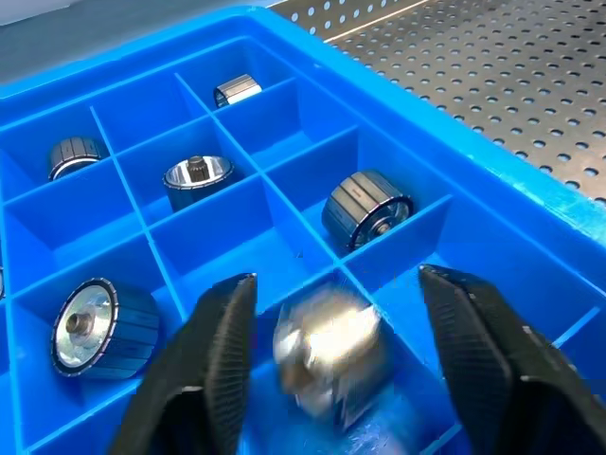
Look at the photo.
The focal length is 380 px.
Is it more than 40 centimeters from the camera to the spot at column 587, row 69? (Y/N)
N
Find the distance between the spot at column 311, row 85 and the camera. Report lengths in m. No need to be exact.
0.19
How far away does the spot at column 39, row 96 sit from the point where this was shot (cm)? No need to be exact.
19
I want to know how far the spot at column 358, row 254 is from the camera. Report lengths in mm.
130
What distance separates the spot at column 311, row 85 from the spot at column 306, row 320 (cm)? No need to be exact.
13
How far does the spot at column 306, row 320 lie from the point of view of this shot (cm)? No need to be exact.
12
